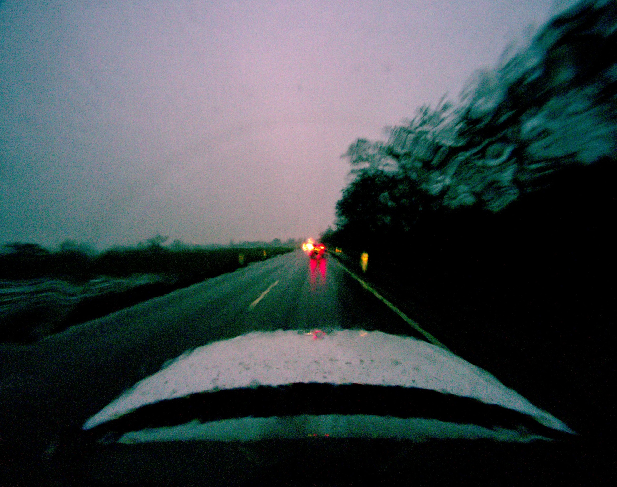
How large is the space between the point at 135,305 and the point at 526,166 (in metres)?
12.7

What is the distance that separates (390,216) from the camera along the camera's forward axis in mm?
25285

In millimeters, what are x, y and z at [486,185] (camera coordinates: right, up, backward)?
(10023, 3206, -13288)

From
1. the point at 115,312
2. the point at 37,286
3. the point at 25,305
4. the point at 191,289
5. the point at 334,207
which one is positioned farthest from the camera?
the point at 334,207

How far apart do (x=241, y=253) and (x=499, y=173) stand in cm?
1672

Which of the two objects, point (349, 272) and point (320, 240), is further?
point (320, 240)

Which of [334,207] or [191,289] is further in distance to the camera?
[334,207]

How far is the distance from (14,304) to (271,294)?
46.7ft

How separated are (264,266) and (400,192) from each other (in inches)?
660

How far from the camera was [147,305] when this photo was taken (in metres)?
6.85

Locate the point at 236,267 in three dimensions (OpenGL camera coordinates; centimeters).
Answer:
(-587, -194, -1788)

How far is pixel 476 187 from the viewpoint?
553 inches

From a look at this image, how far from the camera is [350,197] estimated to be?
30.8 meters

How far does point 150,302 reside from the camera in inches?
276

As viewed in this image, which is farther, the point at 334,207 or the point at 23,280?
the point at 334,207

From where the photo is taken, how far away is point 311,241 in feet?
84.1

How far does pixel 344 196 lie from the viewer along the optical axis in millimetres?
33697

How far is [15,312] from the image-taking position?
33.7ft

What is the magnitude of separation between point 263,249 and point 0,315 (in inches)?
753

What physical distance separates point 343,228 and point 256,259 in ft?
45.9

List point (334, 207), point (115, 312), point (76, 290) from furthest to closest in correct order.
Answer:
point (334, 207) → point (76, 290) → point (115, 312)

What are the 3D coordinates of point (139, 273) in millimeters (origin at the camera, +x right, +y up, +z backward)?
(-15590, -2823, -20763)

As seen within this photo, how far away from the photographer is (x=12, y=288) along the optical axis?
16577 mm
